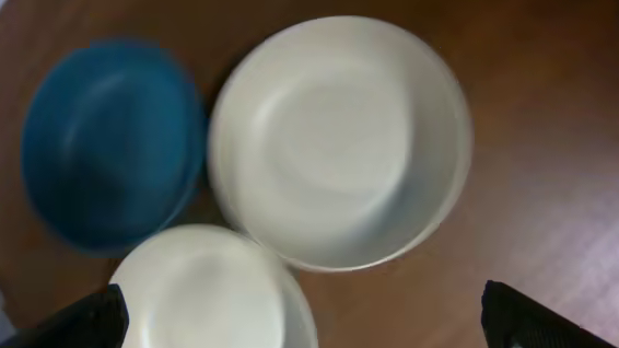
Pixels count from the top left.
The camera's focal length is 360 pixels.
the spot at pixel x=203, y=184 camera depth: 13.7 inches.
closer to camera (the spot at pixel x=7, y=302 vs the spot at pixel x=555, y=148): The spot at pixel x=555, y=148.
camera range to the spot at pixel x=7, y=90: 16.2 inches.
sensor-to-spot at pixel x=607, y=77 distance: 11.3 inches.
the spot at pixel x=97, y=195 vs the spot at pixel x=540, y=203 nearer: The spot at pixel x=540, y=203.
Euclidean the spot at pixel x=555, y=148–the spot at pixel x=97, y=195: 17.1 inches.
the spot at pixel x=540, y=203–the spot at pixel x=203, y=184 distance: 11.7 inches.
